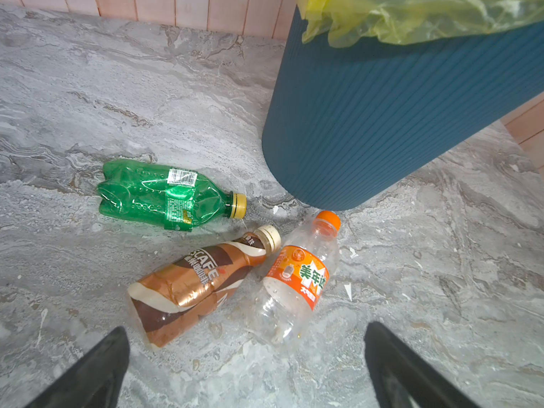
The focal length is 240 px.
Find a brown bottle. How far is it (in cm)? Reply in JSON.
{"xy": [186, 289], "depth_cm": 20.5}
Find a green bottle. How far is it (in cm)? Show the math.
Position in the image: (157, 194)
Endpoints: (100, 182), (244, 214)
Span in pixels = √((244 − 100)² + (214 − 182)²) = 148 px
Real span ≈ 15.5 cm
Depth = focal length × real span ÷ span in pixels = 240 × 15.5 ÷ 148 = 25.1 cm
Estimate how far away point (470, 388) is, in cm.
28.1
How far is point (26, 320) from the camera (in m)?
0.221
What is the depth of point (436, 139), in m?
0.204
